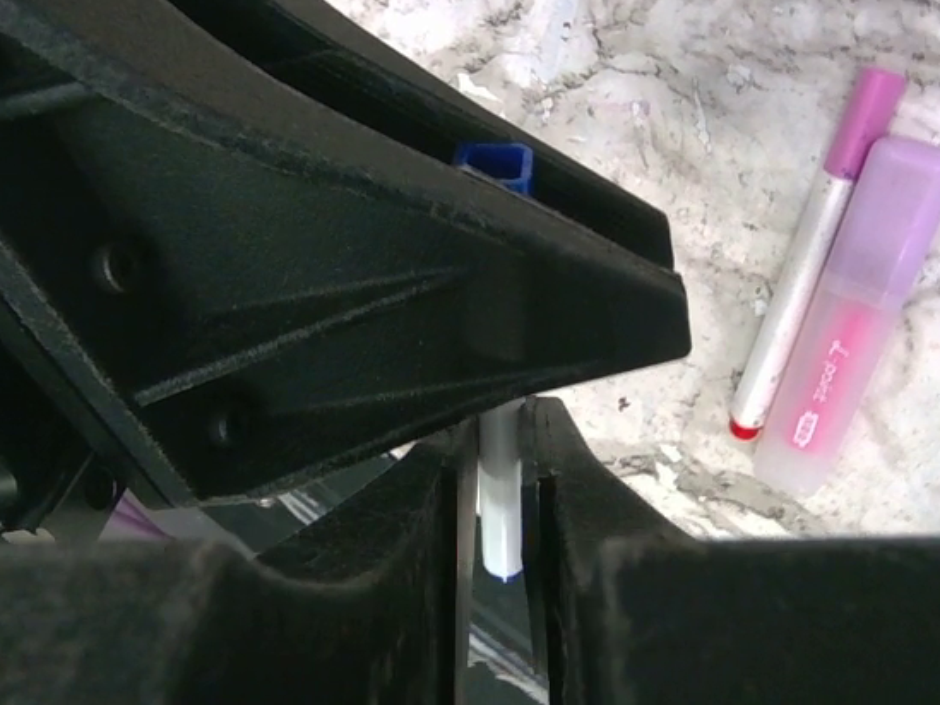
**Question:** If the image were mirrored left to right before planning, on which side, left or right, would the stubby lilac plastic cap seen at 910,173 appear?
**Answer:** left

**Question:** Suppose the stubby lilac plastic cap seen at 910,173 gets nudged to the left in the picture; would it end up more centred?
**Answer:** yes

